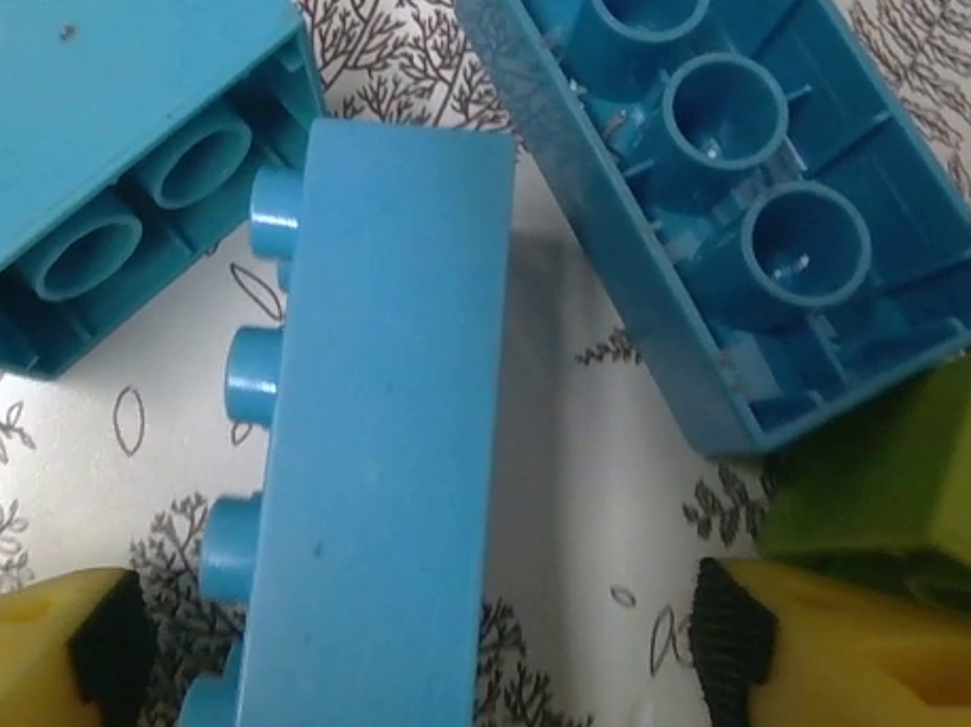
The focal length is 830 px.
To aim the arm at the green brick at (946, 480), jog it 43 millimetres right and 28 millimetres up.
